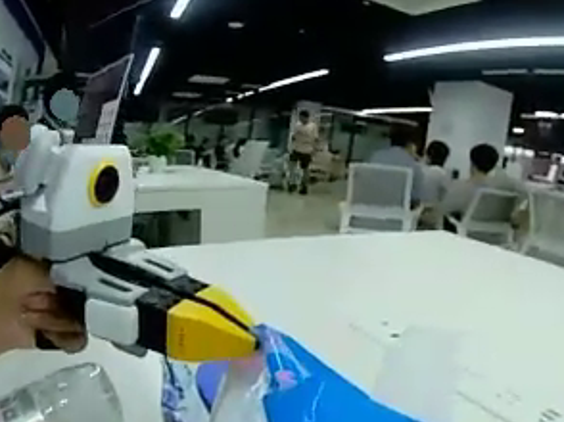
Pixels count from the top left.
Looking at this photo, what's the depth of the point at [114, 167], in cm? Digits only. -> 26.1
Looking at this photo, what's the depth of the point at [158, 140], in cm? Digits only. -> 330.2
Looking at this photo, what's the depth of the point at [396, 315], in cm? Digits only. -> 50.4
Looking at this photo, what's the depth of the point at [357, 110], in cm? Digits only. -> 523.4
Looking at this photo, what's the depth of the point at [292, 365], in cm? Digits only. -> 18.8
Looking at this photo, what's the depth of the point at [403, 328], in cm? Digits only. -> 46.0
